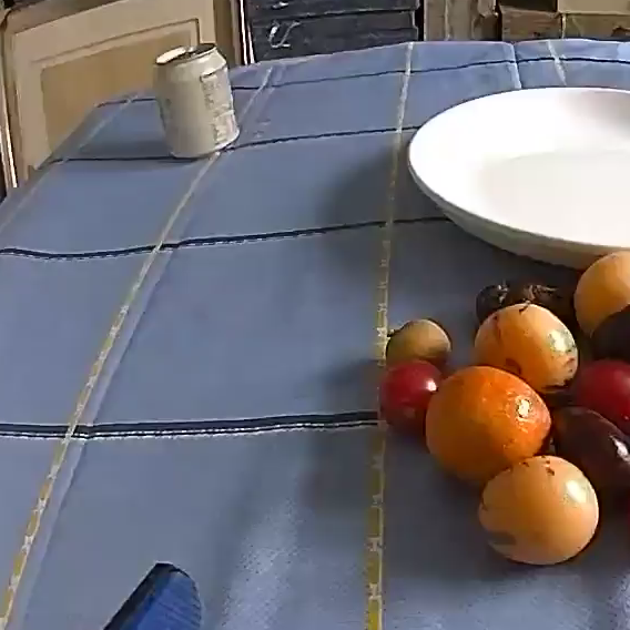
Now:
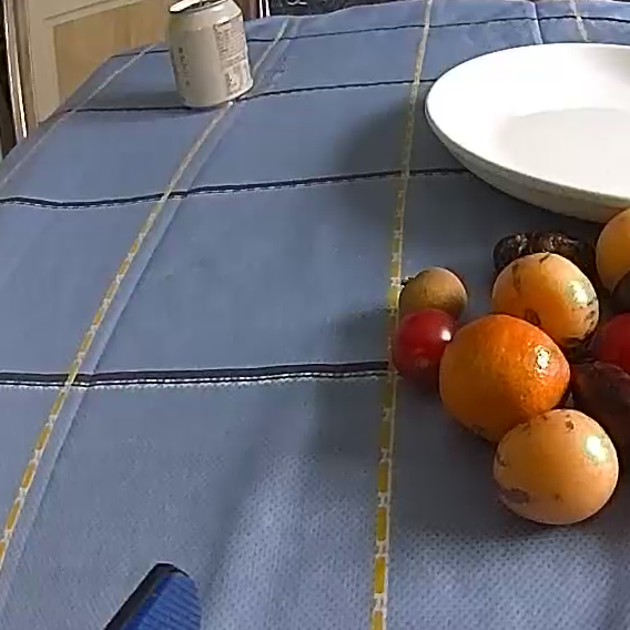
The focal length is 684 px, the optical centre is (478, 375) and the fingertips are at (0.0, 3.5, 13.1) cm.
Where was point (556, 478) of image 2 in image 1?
[539, 520]
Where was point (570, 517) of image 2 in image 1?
[553, 557]
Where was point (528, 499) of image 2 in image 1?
[513, 541]
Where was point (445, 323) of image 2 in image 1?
[430, 374]
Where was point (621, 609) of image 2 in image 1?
out of view
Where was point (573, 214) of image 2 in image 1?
[553, 261]
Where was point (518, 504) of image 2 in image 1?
[503, 546]
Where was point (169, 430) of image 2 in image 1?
[167, 480]
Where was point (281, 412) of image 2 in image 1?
[274, 461]
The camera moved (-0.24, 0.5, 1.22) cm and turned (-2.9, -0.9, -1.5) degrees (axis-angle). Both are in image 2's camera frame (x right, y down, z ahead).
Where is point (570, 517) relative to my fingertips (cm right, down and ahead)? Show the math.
In image 1: (553, 557)
Lens distortion: too large to triangulate
Depth ≈ 21.9 cm
Right of the camera ≈ 3.0 cm
Down from the camera ≈ 4.7 cm
Offset = (right, down, depth) - fingertips = (3.0, 4.7, 21.9) - (0.0, 3.5, 13.1) = (3.0, 1.2, 8.8) cm
Would the fingertips close on that exact spot? no
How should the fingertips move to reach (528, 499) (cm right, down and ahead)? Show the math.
In image 1: (513, 541)
Lens distortion: small
Without the rotation = (513, 541) rotated by (2.9, 0.9, 1.5) degrees = (519, 506)
Parallax in x = 519 - 528 = -9 px, too small to triangulate
Depth ≈ 21.8 cm
Right of the camera = (x - centre x) × depth / focal length = (528 - 478) × 21.8 / 684 = 1.6 cm
Down from the camera = (y - centre y) × depth / focal length = (499 - 375) × 21.8 / 684 = 4.0 cm
Offset = (right, down, depth) - fingertips = (1.6, 4.0, 21.8) - (0.0, 3.5, 13.1) = (1.6, 0.5, 8.7) cm
Would the fingertips close on that exact spot? no
